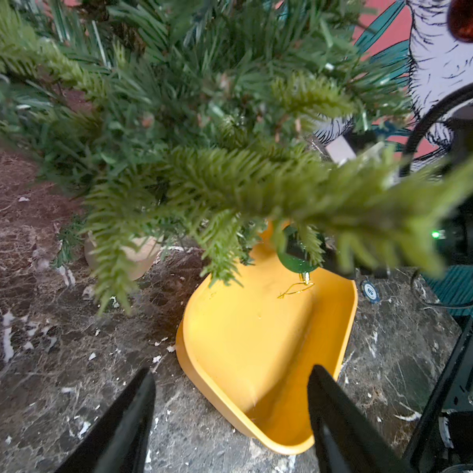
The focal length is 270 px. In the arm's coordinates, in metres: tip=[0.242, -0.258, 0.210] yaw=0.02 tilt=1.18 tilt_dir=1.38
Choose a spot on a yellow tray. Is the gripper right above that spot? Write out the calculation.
Yellow tray: at (267, 368)
Where the gripper would land: (129, 421)
Gap right in the image ≈ 0.143 m
Gap up in the image ≈ 0.052 m
Image right, in the arm's axes = (cos(yaw), sin(yaw)) = (cos(0.02), sin(0.02)) = (1.000, 0.020)
Image up, in the arm's axes = (-sin(yaw), cos(yaw)) = (-0.020, 1.000)
Move = gap right × image right + gap up × image up = 0.143 × (1.000, 0.020) + 0.052 × (-0.020, 1.000) = (0.142, 0.055) m
New position = tip + move = (0.242, -0.258) + (0.142, 0.055) = (0.384, -0.203) m
Distance to move = √(0.142² + 0.055²) = 0.152 m
Lined up (within 0.02 m)? 0.152 ≥ 0.02, so no
